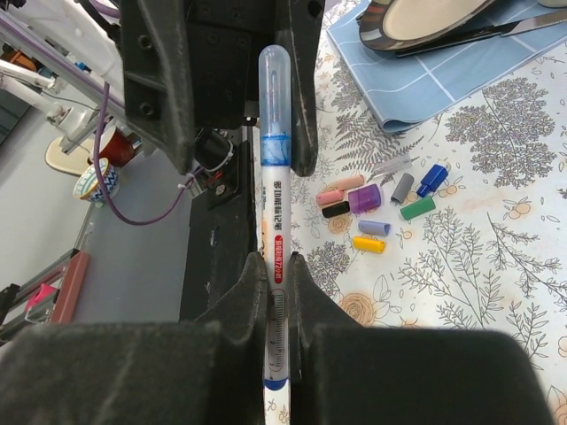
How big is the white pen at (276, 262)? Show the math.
True size ≈ 12.6 cm
Endpoints: (274, 45), (278, 389)
Apparent size = √((278 - 274)² + (389 - 45)²) = 344 px
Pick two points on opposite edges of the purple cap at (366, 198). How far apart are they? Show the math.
True size ≈ 3.3 cm
Endpoints: (349, 204), (379, 194)
Apparent size = √((379 - 349)² + (204 - 194)²) = 32 px
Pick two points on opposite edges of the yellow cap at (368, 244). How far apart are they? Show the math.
True size ≈ 3.1 cm
Endpoints: (353, 241), (384, 248)
Apparent size = √((384 - 353)² + (248 - 241)²) = 32 px
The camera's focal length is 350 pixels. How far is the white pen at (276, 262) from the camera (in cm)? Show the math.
Distance = focal length × true size / apparent size = 350 × 12.6 / 344 = 12.8 cm
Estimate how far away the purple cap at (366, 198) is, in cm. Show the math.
Distance = focal length × true size / apparent size = 350 × 3.3 / 32 = 36.1 cm
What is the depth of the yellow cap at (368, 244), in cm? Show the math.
Distance = focal length × true size / apparent size = 350 × 3.1 / 32 = 33.9 cm
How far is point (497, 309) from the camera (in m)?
0.25
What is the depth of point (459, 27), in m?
0.41
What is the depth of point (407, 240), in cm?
32.2
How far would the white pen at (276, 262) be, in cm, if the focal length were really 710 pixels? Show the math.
Distance = focal length × true size / apparent size = 710 × 12.6 / 344 = 26.0 cm
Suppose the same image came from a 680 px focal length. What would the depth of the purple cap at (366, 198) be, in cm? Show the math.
Distance = focal length × true size / apparent size = 680 × 3.3 / 32 = 70.1 cm
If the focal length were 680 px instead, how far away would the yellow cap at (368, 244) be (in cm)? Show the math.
Distance = focal length × true size / apparent size = 680 × 3.1 / 32 = 65.9 cm
